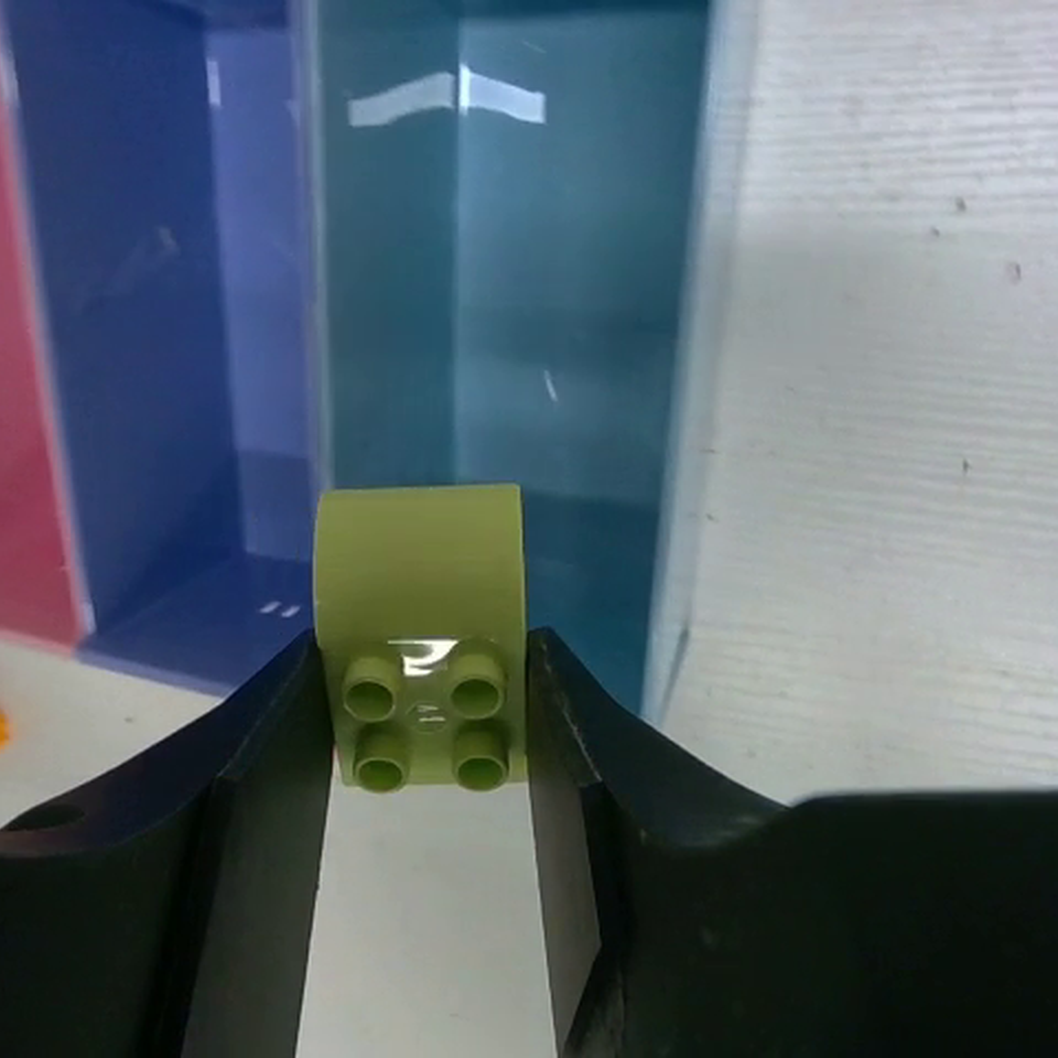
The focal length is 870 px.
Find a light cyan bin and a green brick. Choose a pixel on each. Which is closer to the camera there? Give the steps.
Light cyan bin: pixel (510, 166), depth ≈ 21.6 cm
Green brick: pixel (422, 596), depth ≈ 13.4 cm
Compare the depths: 13.4 < 21.6
Answer: green brick
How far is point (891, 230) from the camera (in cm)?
19.4
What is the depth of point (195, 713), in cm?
32.3
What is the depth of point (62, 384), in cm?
20.7
